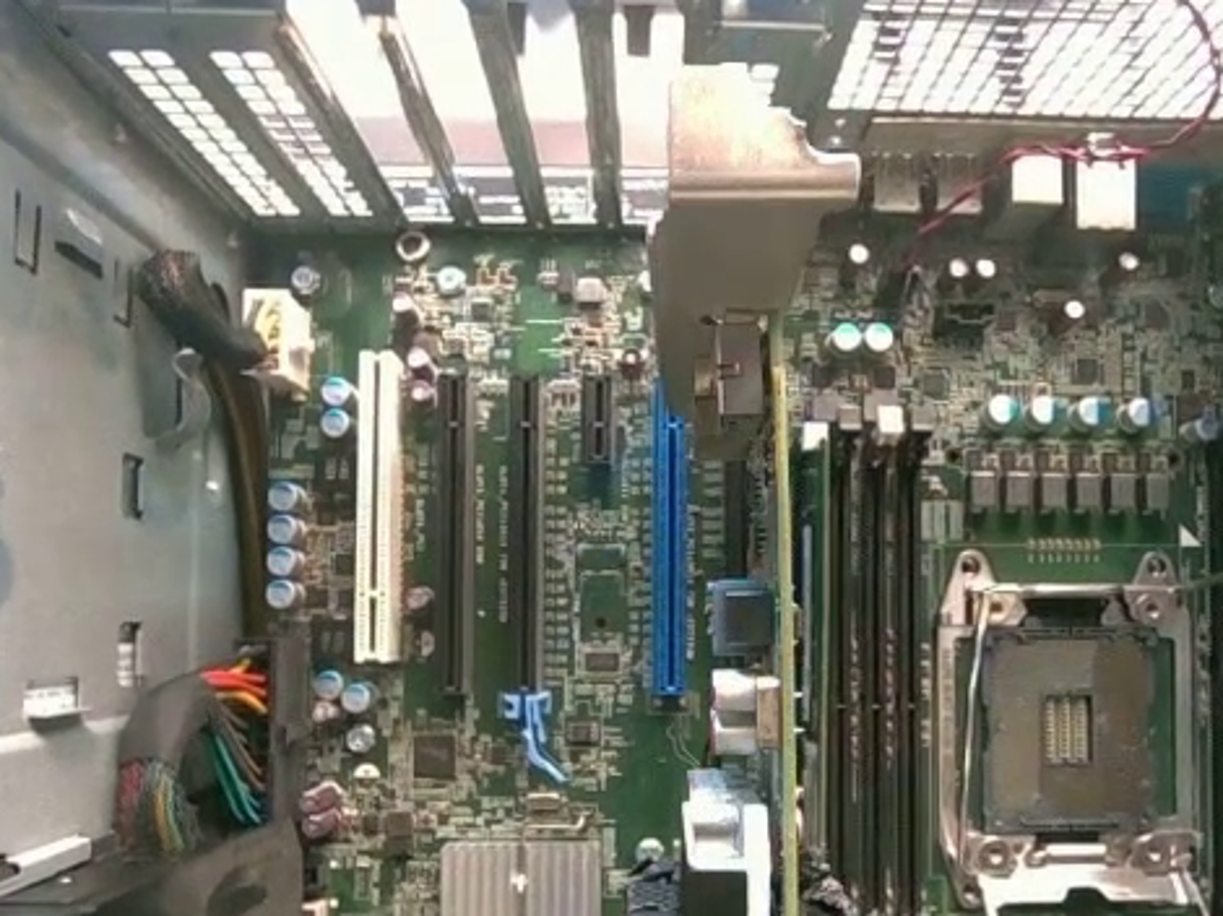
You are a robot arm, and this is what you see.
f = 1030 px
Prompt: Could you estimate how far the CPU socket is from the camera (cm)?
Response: 29.8 cm.

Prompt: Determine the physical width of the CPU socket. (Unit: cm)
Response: 7.7 cm.

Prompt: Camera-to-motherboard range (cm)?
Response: 29.5 cm.

